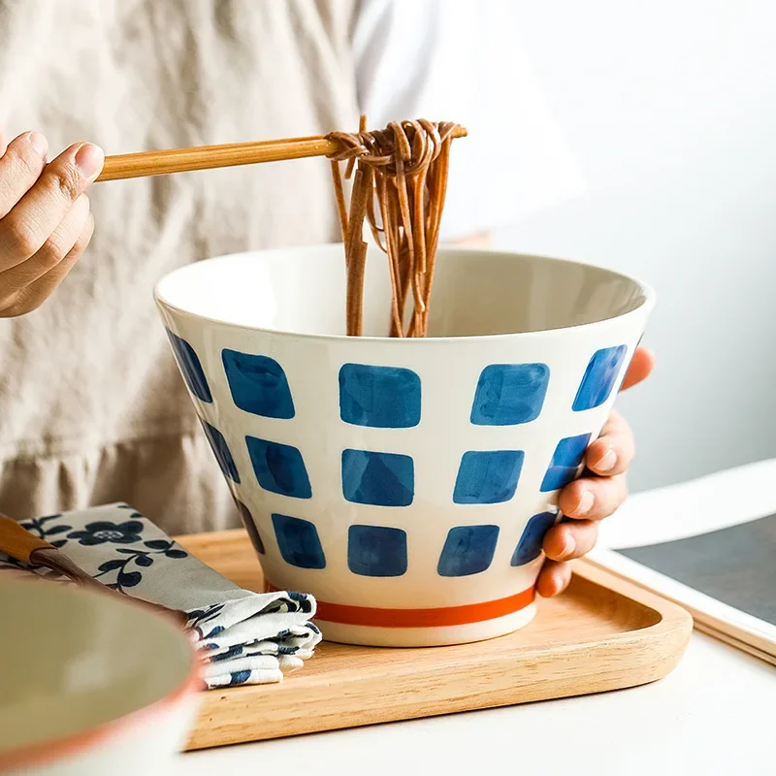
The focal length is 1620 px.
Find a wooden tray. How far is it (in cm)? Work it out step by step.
Position in the image: (449, 677)
Endpoints: (205, 693), (686, 638)
Apparent span = sqrt((686 - 205)**2 + (693 - 638)**2) = 484 px
Real span ~ 17.8 cm
Distance from the camera = focal length * real span / apparent span = 1620 * 17.8 / 484 = 59.6 cm
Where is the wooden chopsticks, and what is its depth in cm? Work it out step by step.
Position in the image: (213, 156)
Endpoints: (103, 168), (338, 145)
Apparent span = sqrt((338 - 103)**2 + (168 - 145)**2) = 236 px
Real span ~ 8.7 cm
Distance from the camera = focal length * real span / apparent span = 1620 * 8.7 / 236 = 59.7 cm
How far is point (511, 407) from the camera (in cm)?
57.9
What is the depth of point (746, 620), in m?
0.659
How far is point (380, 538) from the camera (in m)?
0.601
